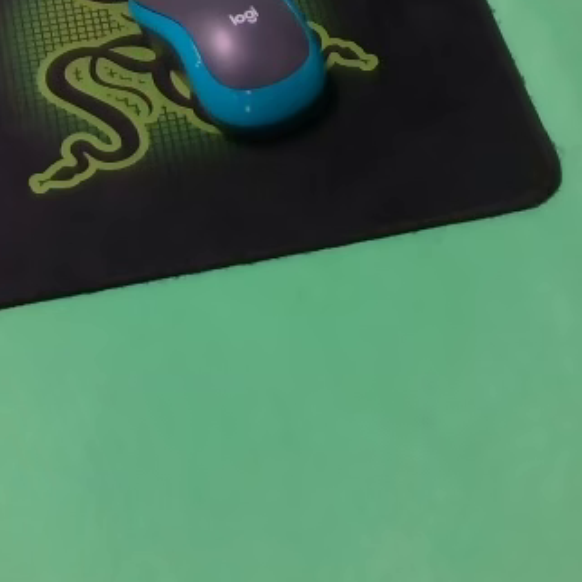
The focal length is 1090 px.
forward reach from fingertips to the mouse @ <230, 40> (centimetres) = 31.0
the mouse @ <230, 40> left or right of hand = left
